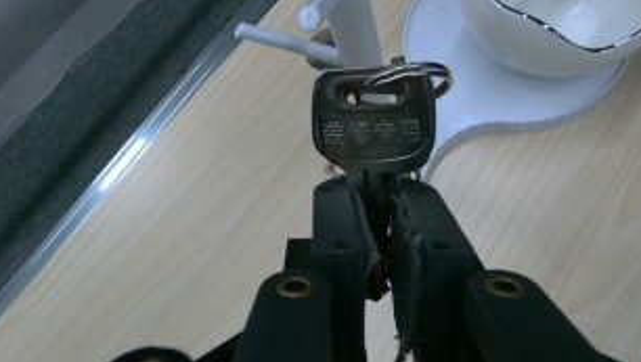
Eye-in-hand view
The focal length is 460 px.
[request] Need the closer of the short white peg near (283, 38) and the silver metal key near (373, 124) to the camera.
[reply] the silver metal key
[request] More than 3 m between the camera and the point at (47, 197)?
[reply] nope
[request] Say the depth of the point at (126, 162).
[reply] around 1.240 m
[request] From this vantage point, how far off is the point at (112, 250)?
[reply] around 0.379 m
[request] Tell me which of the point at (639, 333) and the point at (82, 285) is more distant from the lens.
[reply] the point at (82, 285)
